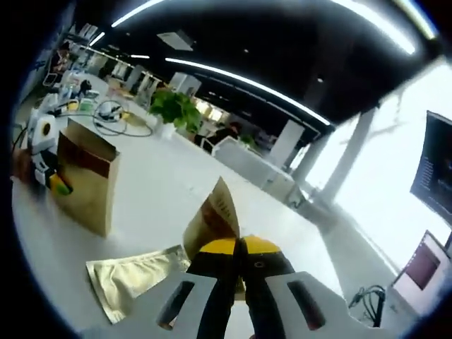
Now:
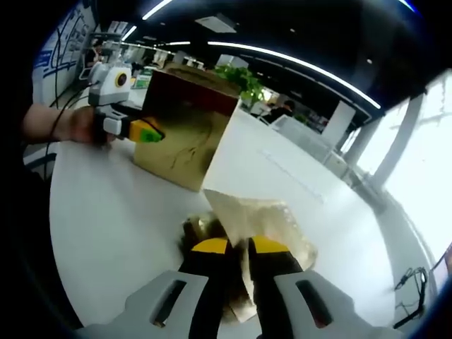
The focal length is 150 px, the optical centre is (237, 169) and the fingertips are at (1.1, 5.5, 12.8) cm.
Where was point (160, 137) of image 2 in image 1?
[68, 191]
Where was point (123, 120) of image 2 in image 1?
[45, 173]
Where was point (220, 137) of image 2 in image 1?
[105, 195]
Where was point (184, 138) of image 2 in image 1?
[85, 194]
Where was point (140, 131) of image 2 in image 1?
[56, 185]
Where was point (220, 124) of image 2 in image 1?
[103, 185]
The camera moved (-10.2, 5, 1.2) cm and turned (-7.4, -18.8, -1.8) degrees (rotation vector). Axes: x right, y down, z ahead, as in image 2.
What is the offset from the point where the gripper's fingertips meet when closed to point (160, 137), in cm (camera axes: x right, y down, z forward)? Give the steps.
Same point in image 1: (68, 191)
Lens distortion: too large to triangulate
Depth by eye: about 18.1 cm
Right of the camera: about -10.5 cm
Down from the camera: about -4.4 cm
Offset = (right, down, depth) - fingertips = (-10.5, -4.4, 18.1) - (1.1, 5.5, 12.8) = (-11.6, -9.9, 5.3) cm
Would the fingertips close on that exact spot? no
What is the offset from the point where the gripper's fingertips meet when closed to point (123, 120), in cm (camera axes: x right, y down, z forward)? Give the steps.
Same point in image 1: (45, 173)
Lens distortion: too large to triangulate
Depth by eye: about 15.4 cm
Right of the camera: about -15.9 cm
Down from the camera: about -6.8 cm
Offset = (right, down, depth) - fingertips = (-15.9, -6.8, 15.4) - (1.1, 5.5, 12.8) = (-17.0, -12.3, 2.6) cm
Would the fingertips close on that exact spot? no
